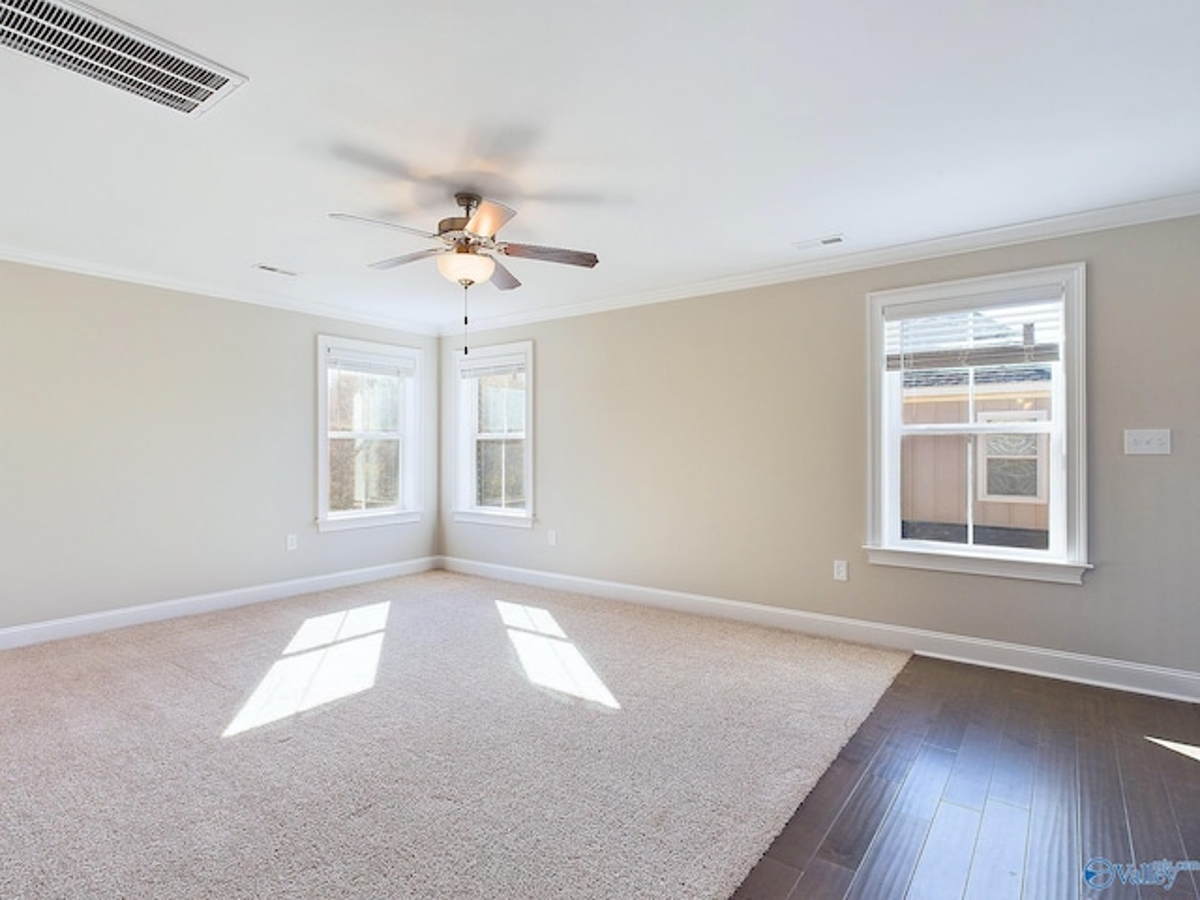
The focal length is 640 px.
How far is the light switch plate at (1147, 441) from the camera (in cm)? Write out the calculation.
Edge pixels: (1123, 441), (1171, 441)
Actual size ≈ 24.0 cm
Size in the image = 1171 - 1123 = 48 px
Distance = focal length × actual size / size in the image = 640 × 24.0 / 48 = 320.0 cm
